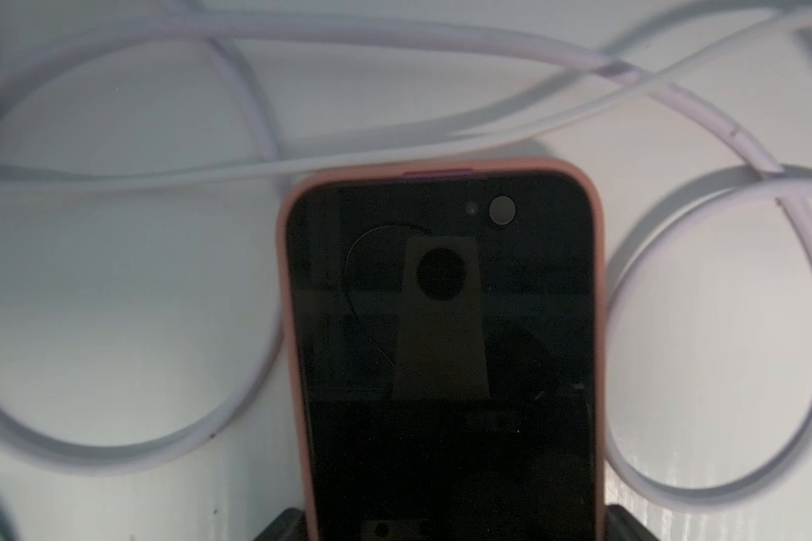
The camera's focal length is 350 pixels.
Q1. My fingers vs the phone: how far apart, left to right? Tell me briefly.
A1. Should be 0.2 centimeters to the left.

Q2. by how far is the phone above or below the gripper axis in the wrist cam image
Tell me briefly.
A2. Should be 4.3 centimeters up.

